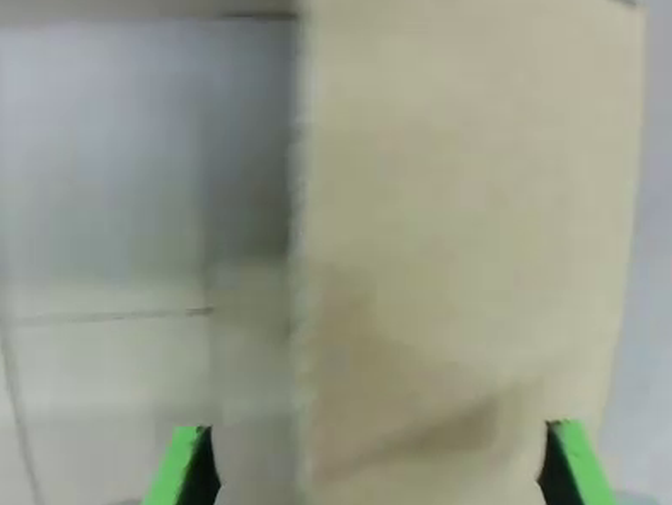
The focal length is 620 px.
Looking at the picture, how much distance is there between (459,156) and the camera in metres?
0.133

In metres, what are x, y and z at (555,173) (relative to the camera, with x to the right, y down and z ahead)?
(0.057, -0.021, 0.152)

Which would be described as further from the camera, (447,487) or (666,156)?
(666,156)

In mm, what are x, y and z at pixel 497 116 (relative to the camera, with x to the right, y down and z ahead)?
(37, -32, 137)

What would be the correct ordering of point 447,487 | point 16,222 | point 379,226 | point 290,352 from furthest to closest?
point 290,352, point 16,222, point 447,487, point 379,226

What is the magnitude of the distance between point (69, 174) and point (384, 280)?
0.167 metres

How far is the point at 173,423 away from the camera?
0.273m

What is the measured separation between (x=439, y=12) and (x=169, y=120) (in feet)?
0.484

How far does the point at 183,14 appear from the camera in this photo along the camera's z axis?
22.0 centimetres

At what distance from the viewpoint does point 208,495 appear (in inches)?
5.65

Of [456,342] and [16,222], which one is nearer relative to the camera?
[456,342]

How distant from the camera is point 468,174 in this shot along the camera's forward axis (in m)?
0.136

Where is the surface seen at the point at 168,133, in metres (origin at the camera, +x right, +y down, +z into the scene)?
(-0.069, -0.048, 0.242)

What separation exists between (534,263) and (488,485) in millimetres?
63

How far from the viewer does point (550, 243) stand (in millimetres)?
156

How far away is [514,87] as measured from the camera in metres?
0.139

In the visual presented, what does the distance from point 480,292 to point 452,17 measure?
0.064 metres

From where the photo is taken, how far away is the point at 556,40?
14.5cm

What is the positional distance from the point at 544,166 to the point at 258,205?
137 millimetres

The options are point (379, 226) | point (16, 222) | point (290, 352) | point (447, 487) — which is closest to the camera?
point (379, 226)

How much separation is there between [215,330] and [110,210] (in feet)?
0.228

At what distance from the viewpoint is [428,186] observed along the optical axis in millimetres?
130

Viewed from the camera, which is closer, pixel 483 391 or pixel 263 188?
pixel 483 391
